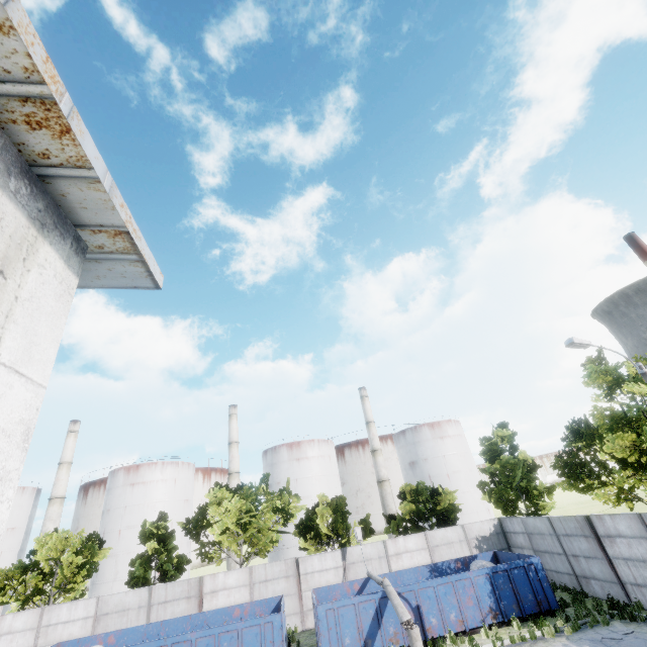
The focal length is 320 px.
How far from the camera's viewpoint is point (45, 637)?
1883cm

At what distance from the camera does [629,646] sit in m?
11.9

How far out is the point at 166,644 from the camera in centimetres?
1407

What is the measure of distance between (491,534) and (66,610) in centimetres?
2803

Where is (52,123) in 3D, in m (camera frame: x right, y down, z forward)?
(-1.63, -1.20, 1.95)

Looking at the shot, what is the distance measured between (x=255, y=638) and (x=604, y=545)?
17.3 m

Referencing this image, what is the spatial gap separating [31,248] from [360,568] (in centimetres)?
2628

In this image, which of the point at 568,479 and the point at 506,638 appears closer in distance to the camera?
the point at 506,638

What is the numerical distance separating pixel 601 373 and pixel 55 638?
34.3m

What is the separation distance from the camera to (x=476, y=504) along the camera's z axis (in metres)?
51.3

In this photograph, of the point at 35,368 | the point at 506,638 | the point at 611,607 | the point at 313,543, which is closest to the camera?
the point at 35,368

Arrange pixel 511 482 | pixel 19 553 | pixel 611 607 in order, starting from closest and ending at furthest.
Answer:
pixel 611 607
pixel 511 482
pixel 19 553

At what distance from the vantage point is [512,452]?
2681 cm

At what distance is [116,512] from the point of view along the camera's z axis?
47156 millimetres

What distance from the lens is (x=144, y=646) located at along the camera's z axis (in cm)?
1398

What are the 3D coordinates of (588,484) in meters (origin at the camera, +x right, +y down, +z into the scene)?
(16.79, 10.20, 20.47)

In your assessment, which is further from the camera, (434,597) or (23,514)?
(23,514)

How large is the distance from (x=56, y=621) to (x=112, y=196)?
2888 cm

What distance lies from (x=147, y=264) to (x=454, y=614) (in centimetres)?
2049

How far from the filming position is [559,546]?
1867cm

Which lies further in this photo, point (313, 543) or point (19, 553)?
point (19, 553)

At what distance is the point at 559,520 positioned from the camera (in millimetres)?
18422

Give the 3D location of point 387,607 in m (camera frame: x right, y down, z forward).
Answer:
(3.03, 13.40, 15.29)
